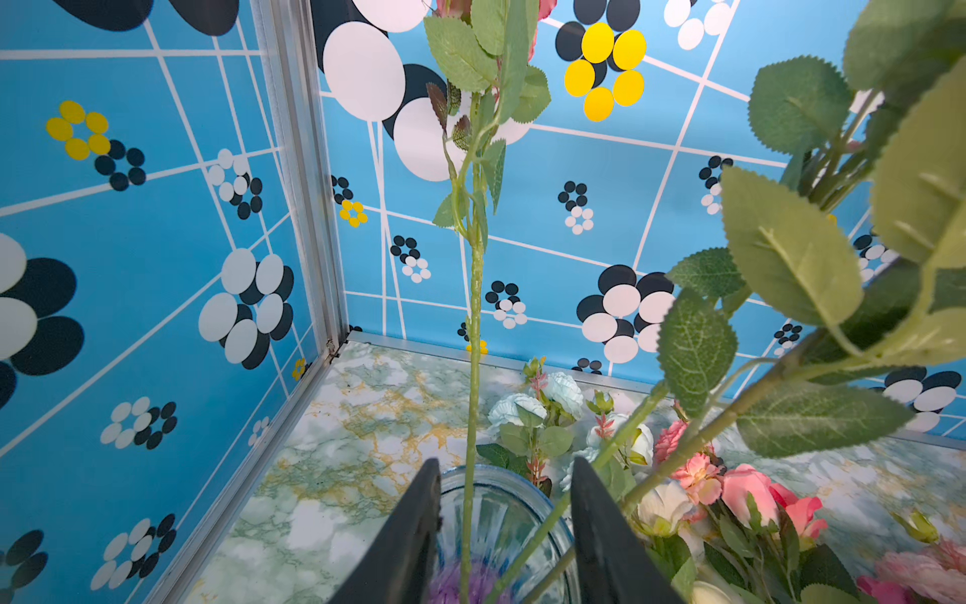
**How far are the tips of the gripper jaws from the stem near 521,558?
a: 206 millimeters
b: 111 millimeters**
b: 111 millimeters

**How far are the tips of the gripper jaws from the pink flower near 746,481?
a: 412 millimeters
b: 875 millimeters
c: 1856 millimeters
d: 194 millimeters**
a: 412 millimeters

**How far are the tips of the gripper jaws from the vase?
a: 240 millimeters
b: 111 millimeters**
b: 111 millimeters

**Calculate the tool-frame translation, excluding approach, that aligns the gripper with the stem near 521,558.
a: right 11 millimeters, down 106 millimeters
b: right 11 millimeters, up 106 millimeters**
a: right 11 millimeters, down 106 millimeters

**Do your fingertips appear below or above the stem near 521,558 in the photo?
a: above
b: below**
a: above

